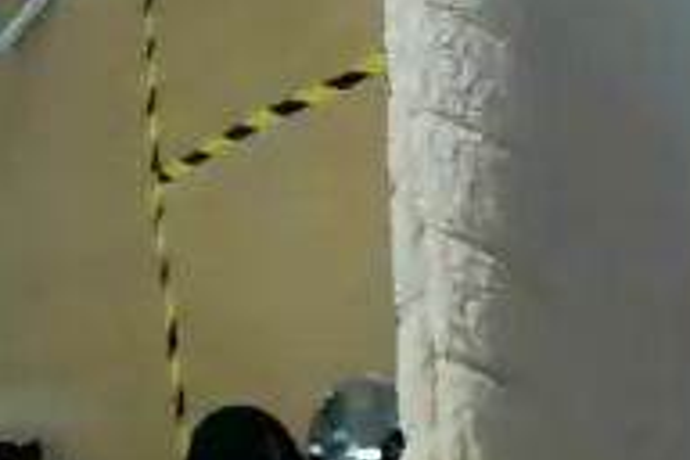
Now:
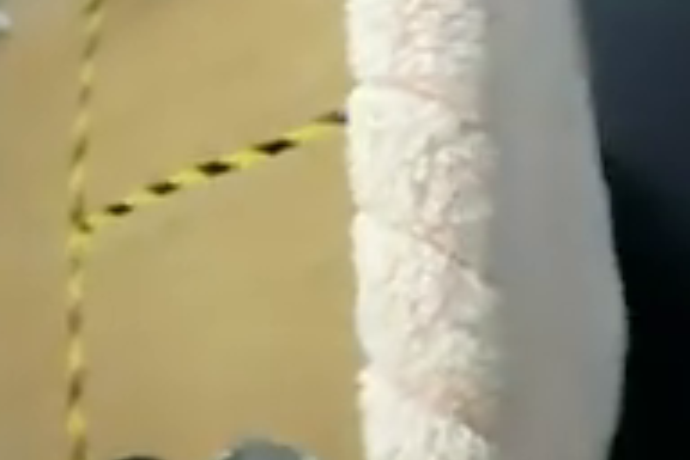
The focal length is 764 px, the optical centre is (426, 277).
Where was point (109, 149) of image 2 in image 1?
[180, 98]
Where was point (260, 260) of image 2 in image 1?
[342, 193]
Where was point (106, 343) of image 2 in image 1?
[194, 291]
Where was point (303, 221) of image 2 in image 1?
[382, 149]
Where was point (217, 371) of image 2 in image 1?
[308, 310]
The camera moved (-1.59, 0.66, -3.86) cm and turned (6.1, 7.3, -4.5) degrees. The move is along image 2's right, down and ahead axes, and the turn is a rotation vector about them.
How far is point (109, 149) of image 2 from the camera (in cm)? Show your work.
Same point in image 1: (180, 98)
Lens distortion: too large to triangulate
Depth by eye ≈ 195.2 cm
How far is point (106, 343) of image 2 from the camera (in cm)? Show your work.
Same point in image 1: (194, 291)
Lens distortion: too large to triangulate
Depth by eye ≈ 183.3 cm
